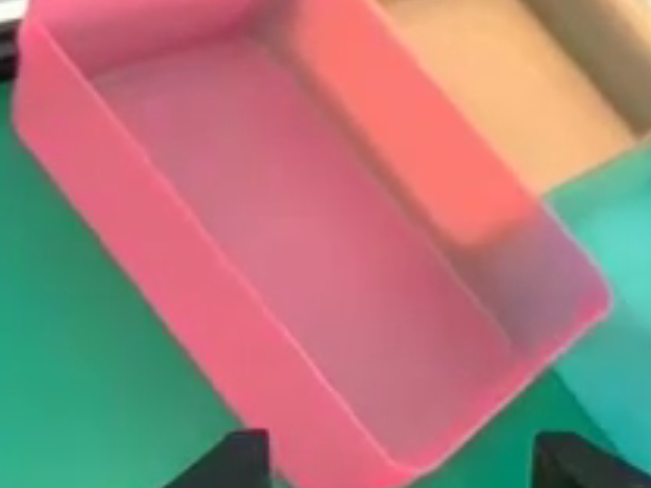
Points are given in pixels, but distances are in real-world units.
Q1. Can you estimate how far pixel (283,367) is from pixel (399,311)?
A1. 13.6 centimeters

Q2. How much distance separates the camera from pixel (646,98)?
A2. 74.2 centimeters

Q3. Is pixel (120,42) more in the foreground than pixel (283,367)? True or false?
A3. false

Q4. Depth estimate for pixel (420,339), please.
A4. 51.0 centimeters

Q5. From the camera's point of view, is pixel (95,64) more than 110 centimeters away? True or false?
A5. false

